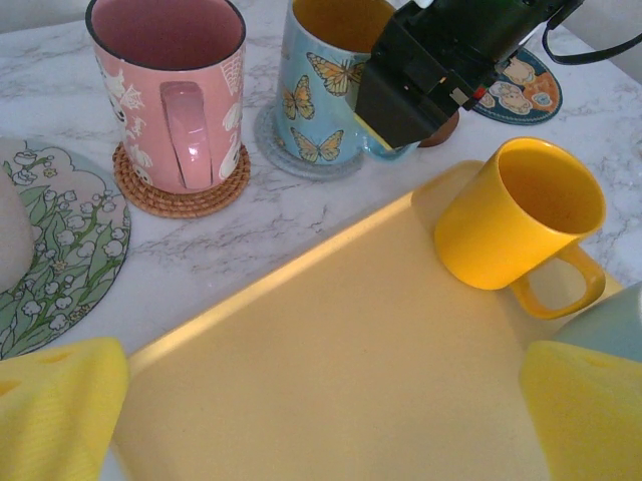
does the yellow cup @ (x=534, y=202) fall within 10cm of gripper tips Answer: nope
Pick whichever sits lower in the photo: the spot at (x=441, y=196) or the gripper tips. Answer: In the photo, the gripper tips appear lower than the spot at (x=441, y=196).
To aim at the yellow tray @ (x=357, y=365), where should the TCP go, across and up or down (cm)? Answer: Shift 2.3cm to the right and 13.5cm down.
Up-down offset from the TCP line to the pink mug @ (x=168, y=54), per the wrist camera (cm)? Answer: 5.1cm up in the wrist view.
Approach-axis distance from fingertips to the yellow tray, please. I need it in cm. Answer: Roughly 12.3cm.
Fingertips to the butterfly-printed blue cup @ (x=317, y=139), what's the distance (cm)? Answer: About 24.4cm.
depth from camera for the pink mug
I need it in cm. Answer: It's about 27.1cm away.
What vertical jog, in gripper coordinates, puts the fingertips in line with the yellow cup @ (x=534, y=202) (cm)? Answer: It's 5.4cm down.
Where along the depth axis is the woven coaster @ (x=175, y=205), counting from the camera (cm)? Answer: That's 30.0cm.
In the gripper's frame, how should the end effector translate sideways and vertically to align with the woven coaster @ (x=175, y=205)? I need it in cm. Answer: It's 11.6cm to the left and 5.3cm down.
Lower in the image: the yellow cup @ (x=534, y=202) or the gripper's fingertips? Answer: In the image, the gripper's fingertips appear lower than the yellow cup @ (x=534, y=202).
